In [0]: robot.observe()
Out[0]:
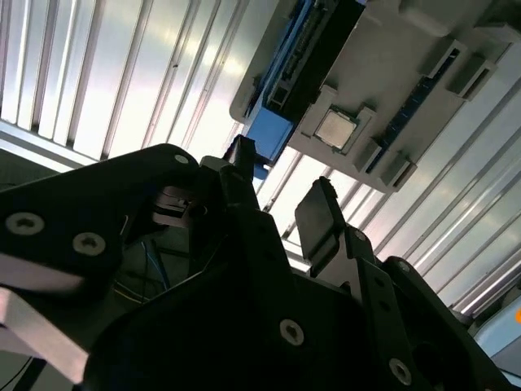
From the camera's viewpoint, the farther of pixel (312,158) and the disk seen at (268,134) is pixel (312,158).
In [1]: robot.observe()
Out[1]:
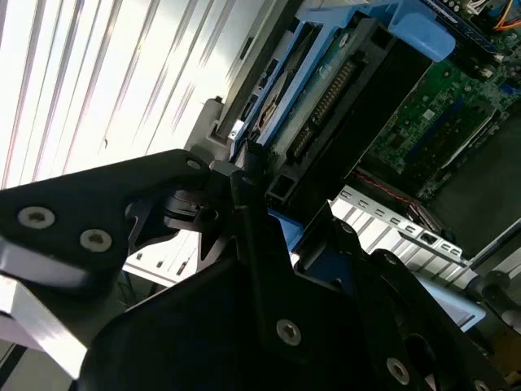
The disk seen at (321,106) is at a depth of 12.1 cm.
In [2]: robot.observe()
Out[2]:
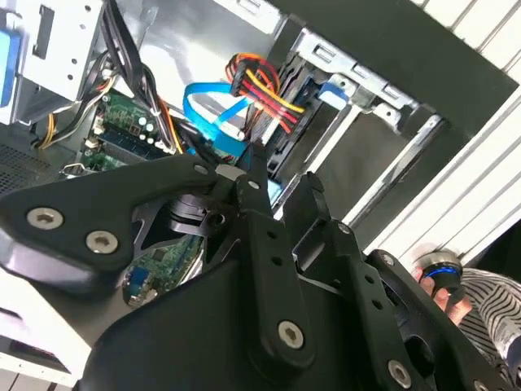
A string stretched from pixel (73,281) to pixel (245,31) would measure 31.4 cm.
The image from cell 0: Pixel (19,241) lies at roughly 6.2 cm from the camera.
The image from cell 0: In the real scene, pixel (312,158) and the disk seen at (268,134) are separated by 17.9 cm, point to point.
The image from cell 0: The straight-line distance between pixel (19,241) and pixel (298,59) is 15.3 cm.
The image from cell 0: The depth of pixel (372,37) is 29.7 cm.
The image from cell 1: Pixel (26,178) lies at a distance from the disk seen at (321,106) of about 55.1 cm.
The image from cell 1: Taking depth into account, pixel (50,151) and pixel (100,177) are 48.4 cm apart.
